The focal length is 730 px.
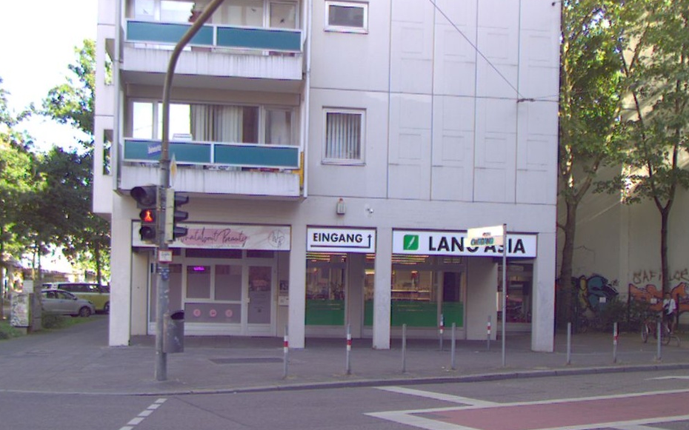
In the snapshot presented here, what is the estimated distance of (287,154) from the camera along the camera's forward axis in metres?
18.2

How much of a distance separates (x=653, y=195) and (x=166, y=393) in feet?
96.6

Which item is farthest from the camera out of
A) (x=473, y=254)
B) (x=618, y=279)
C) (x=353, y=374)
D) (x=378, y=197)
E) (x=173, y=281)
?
(x=618, y=279)

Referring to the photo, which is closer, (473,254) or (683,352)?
(683,352)

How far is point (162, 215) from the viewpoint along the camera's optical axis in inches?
482

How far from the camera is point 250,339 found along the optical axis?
20.2m

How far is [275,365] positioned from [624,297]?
21311mm

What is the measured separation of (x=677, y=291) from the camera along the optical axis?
33.3m

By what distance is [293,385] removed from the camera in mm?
12150

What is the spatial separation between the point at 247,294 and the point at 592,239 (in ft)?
66.9

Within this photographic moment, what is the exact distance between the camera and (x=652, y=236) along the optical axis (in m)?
34.6

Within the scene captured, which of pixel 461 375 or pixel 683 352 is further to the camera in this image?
pixel 683 352

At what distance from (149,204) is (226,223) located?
6.73 meters

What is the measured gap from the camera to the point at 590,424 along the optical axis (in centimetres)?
847

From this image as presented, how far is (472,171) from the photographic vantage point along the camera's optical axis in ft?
66.7

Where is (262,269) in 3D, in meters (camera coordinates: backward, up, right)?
(-26.43, -1.91, -3.01)

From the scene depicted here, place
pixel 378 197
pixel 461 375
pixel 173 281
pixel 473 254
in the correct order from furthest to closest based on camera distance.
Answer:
pixel 473 254
pixel 173 281
pixel 378 197
pixel 461 375

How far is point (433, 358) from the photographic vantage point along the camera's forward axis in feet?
53.8

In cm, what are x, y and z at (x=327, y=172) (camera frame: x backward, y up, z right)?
(-1966, 105, -47)

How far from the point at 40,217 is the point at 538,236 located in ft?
62.0

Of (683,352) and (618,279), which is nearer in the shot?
(683,352)

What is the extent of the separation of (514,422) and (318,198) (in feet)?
38.1

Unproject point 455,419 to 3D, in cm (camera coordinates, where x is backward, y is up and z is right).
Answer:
(-879, -240, 135)
